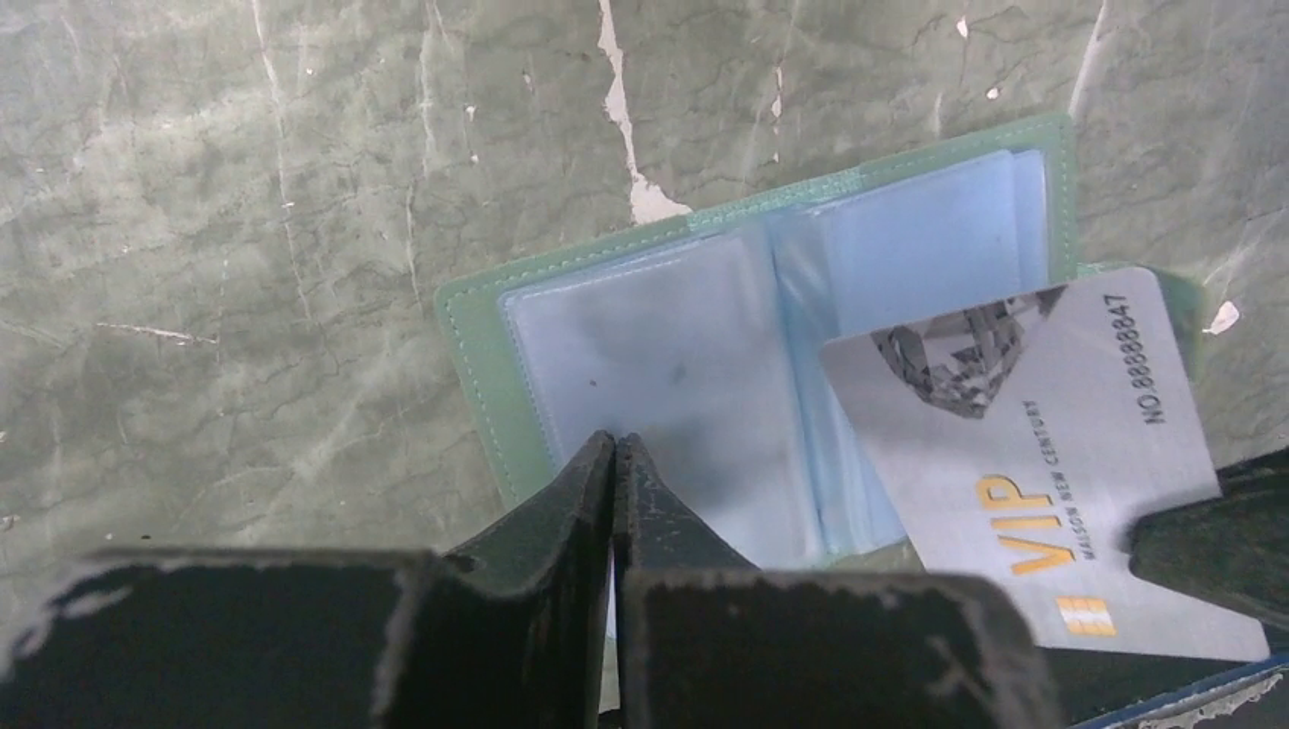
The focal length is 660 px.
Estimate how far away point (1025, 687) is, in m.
0.030
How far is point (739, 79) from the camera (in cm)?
14.5
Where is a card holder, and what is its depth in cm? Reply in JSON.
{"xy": [651, 333], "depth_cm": 15.5}
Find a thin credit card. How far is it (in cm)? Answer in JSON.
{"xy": [1017, 403], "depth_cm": 11.4}
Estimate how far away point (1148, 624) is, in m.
0.124
